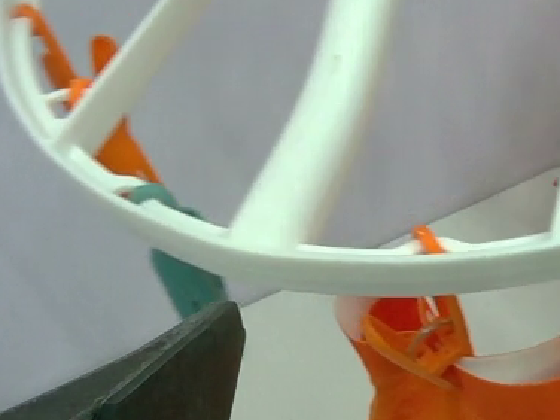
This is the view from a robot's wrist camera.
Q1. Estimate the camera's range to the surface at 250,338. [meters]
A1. Roughly 0.733 meters from the viewpoint.

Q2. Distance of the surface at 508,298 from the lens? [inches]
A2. About 25.8 inches.

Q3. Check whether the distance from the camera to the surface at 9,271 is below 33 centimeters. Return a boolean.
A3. False

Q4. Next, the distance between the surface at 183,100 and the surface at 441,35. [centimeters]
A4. approx 26.7 centimeters

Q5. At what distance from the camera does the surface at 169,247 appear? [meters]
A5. Maybe 0.181 meters.

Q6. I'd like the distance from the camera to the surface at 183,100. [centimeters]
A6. Close to 63.1 centimeters.

